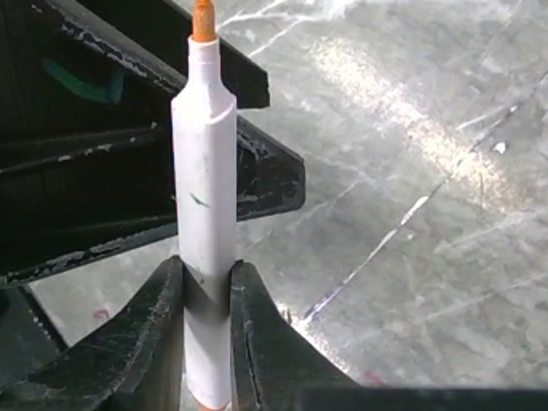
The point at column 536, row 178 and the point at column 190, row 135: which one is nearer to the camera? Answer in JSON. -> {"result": "point at column 190, row 135"}
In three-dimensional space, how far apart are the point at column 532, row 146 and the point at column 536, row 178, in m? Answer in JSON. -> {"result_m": 0.016}
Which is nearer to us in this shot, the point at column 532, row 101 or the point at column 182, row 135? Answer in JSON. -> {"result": "point at column 182, row 135"}
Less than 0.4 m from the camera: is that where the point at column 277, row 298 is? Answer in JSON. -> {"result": true}
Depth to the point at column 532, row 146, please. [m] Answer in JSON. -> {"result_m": 0.312}
